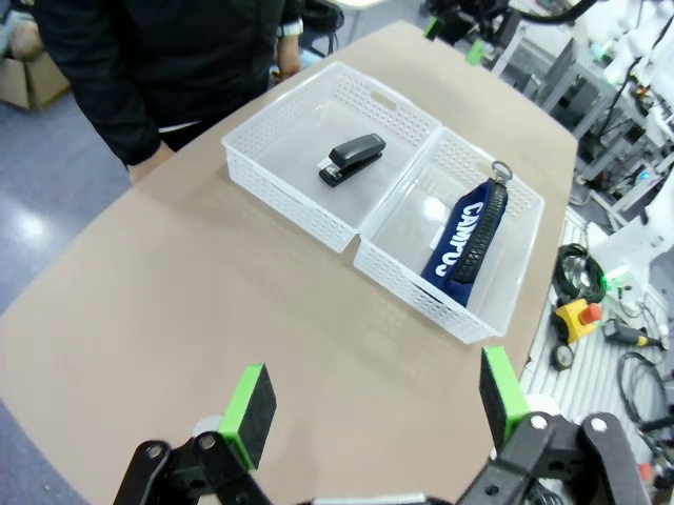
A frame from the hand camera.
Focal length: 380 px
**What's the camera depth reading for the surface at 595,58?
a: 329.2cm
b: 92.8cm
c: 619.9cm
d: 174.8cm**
d: 174.8cm

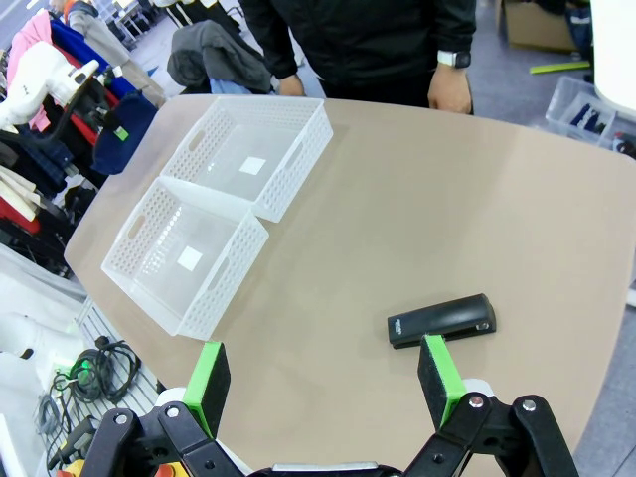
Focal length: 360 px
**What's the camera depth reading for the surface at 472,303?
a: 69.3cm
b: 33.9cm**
b: 33.9cm

